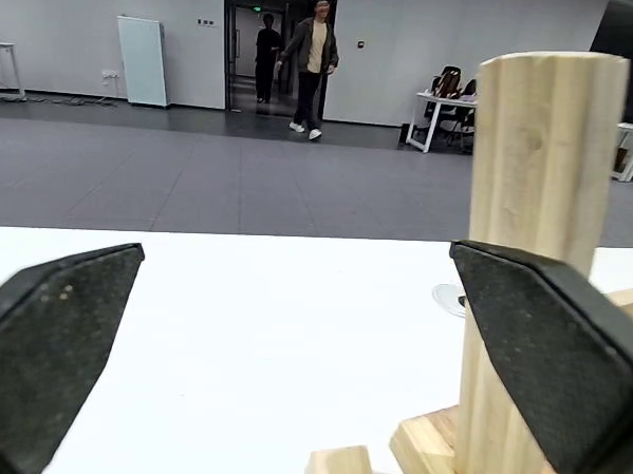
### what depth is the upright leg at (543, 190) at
10.5 cm.

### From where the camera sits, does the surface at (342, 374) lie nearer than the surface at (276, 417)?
No.

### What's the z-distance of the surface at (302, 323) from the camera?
31.2 cm.

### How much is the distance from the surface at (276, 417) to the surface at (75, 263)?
19.9 cm.

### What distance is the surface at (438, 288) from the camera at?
39.6 cm.

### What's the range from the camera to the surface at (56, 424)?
6.4 cm.

